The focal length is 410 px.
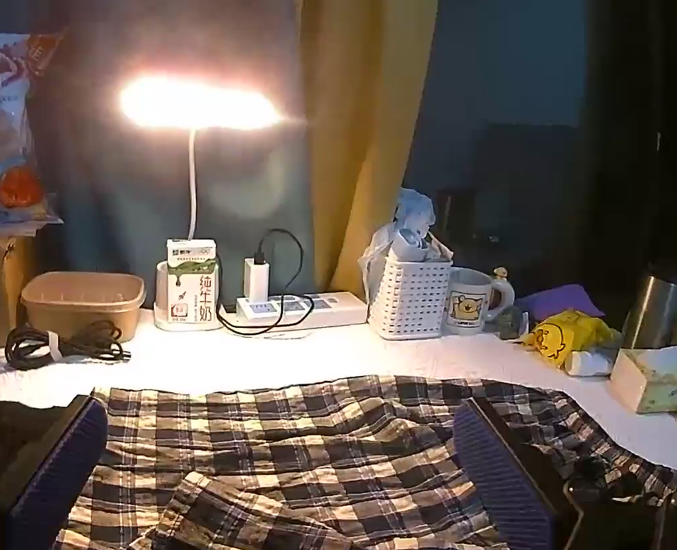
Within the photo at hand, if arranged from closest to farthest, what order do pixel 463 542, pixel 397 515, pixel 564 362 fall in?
pixel 463 542 → pixel 397 515 → pixel 564 362

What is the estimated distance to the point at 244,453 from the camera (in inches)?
11.97

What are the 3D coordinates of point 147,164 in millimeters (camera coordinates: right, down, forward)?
(-244, -146, 481)

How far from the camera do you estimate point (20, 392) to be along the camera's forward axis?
309mm

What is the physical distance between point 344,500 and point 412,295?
32.4 centimetres

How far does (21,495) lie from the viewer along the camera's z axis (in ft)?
0.17

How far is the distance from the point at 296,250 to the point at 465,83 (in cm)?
55.3

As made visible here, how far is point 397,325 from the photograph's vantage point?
1.855ft

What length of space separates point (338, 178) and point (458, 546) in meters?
0.48

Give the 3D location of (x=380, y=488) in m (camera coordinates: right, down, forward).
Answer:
(0.038, 0.169, 0.298)

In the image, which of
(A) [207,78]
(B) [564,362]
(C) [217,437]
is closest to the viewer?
(C) [217,437]

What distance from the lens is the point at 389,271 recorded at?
0.55 m

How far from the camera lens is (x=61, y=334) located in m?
0.41

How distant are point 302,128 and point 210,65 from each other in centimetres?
14.1

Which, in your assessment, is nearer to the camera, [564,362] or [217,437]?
[217,437]

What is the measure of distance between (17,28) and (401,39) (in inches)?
21.47

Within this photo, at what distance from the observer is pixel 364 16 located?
18.70 inches

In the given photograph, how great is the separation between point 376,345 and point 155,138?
398 mm

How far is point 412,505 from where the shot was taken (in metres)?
0.28

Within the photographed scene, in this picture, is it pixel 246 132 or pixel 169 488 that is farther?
pixel 246 132

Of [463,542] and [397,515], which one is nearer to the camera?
[463,542]

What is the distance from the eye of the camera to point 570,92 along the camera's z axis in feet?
2.83

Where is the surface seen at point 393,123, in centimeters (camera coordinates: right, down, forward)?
(7.9, -20.4, 53.1)
